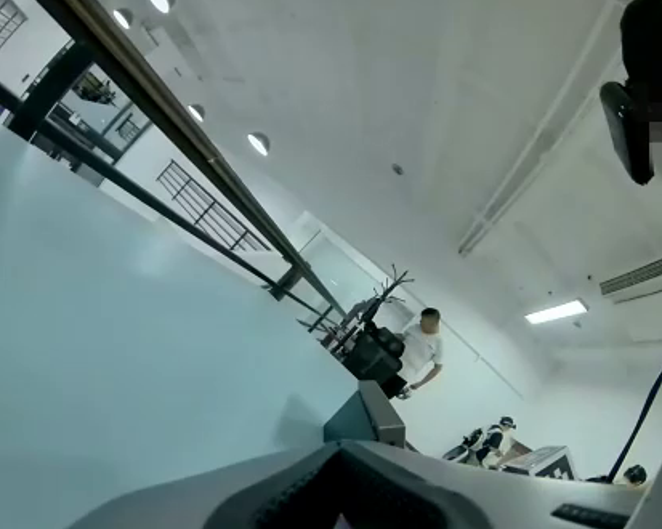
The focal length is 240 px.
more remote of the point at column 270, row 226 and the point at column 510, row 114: The point at column 510, row 114.
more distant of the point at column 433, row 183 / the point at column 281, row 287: The point at column 433, row 183.
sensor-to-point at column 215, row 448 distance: 0.5 feet.
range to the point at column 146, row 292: 0.9 feet.
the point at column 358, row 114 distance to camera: 11.5 feet.
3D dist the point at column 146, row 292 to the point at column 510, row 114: 10.0 feet.
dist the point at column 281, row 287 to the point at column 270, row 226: 1.7 feet.
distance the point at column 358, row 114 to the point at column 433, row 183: 5.0 feet.
